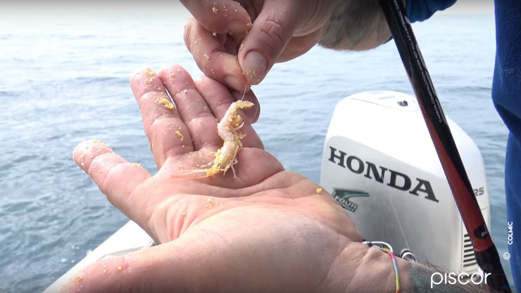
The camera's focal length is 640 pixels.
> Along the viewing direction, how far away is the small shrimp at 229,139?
361mm
